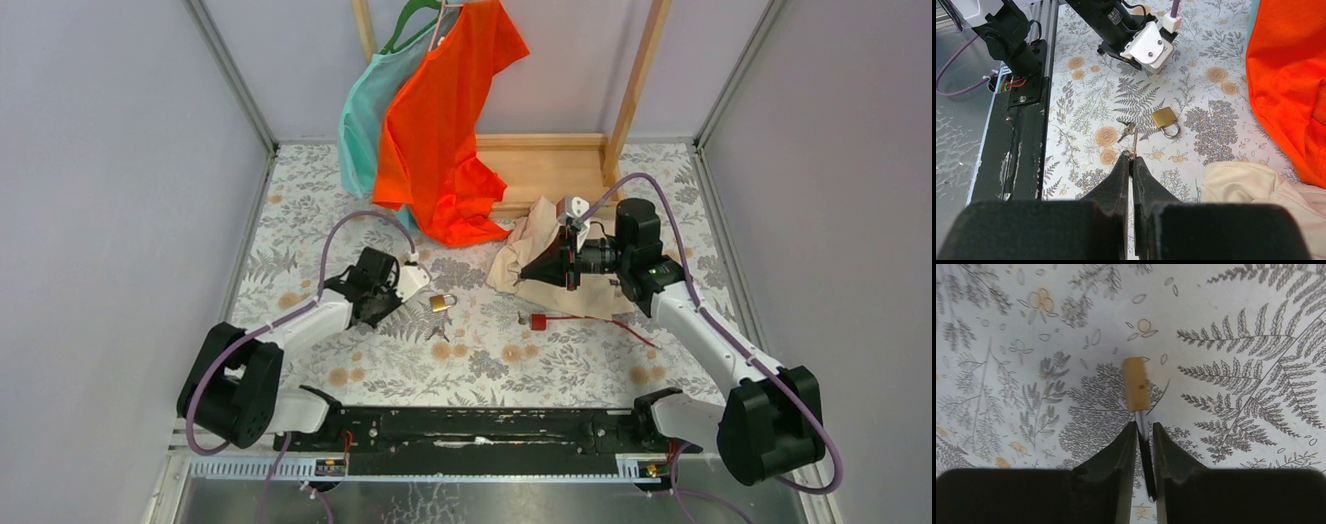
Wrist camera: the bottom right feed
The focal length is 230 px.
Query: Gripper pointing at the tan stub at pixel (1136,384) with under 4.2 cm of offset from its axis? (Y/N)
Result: Y
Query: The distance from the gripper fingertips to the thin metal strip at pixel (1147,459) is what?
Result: That's about 2.1 cm.
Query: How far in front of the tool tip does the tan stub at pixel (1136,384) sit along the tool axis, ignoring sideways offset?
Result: 1.1 cm in the pointing direction.
